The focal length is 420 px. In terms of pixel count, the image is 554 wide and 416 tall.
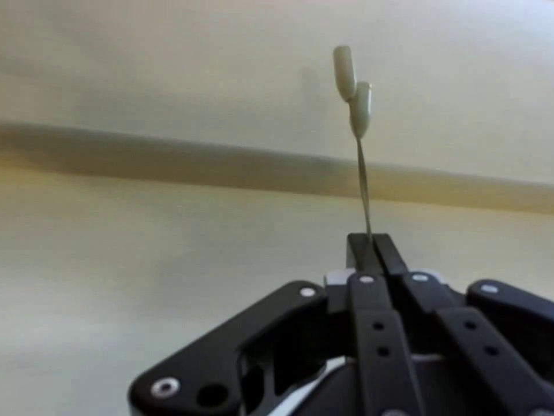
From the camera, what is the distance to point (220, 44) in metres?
0.25

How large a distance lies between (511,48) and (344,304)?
303mm

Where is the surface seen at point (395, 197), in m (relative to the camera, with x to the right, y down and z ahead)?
(0.070, -0.006, 0.248)

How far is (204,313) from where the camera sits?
190 millimetres

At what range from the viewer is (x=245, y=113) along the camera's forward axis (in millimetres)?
237

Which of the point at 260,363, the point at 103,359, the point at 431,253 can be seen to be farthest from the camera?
the point at 431,253

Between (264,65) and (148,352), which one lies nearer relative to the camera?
(148,352)

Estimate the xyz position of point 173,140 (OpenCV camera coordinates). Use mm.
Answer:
(-52, -34, 216)

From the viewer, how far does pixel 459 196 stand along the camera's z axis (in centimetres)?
26.0

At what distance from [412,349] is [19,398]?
0.472 feet

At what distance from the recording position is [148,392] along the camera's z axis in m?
0.09

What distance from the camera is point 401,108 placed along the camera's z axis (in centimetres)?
27.1

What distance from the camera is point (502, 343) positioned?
0.295 feet

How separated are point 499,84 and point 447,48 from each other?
0.154 ft

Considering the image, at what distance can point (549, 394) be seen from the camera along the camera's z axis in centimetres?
7.2

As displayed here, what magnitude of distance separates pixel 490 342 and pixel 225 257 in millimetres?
134

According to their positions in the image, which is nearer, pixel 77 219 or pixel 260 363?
pixel 260 363
